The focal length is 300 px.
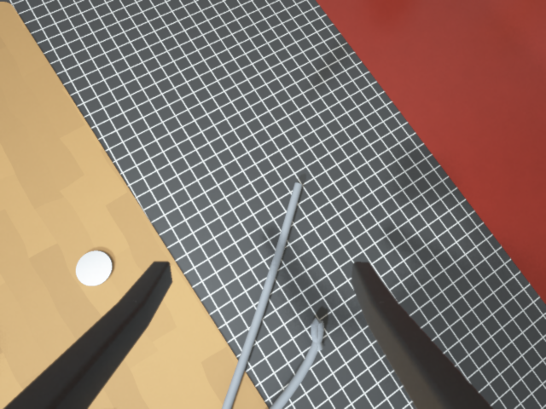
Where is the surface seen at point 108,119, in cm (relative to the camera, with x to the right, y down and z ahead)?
(-11.4, -5.9, 20.8)

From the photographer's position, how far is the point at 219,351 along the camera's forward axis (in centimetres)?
18.0

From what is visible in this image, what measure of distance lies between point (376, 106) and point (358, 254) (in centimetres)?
11.2

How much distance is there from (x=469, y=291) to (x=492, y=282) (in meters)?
0.018

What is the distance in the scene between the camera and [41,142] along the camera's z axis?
0.656 feet

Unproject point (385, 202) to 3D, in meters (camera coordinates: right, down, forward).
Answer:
(0.078, -0.001, 0.209)

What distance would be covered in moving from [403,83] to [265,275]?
113.3 centimetres

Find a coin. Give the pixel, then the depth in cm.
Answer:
(94,267), 18.3 cm

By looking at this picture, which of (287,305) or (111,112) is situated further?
(111,112)

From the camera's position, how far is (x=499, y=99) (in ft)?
3.648

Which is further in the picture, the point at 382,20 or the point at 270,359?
the point at 382,20

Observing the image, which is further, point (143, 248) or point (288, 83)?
point (288, 83)

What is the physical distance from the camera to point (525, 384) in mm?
189

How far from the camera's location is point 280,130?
0.216 meters

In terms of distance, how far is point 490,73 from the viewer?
1.135m

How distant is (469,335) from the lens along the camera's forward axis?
0.193 m

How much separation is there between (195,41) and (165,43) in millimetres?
22

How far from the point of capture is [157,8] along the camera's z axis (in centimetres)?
23.1
